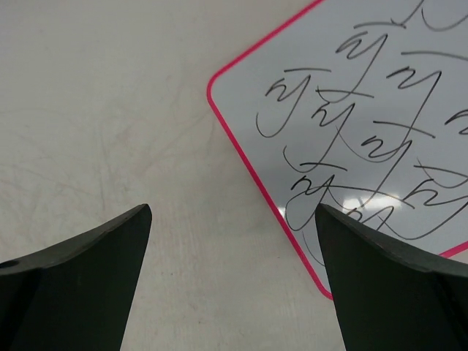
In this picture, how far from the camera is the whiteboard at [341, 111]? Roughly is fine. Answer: It's roughly 31 centimetres from the lens.
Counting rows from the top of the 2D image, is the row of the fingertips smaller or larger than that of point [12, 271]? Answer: The row number is smaller for the fingertips.
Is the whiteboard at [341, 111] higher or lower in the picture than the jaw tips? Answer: In the picture, the whiteboard at [341, 111] appears higher than the jaw tips.
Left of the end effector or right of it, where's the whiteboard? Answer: Right, as far as I can tell.
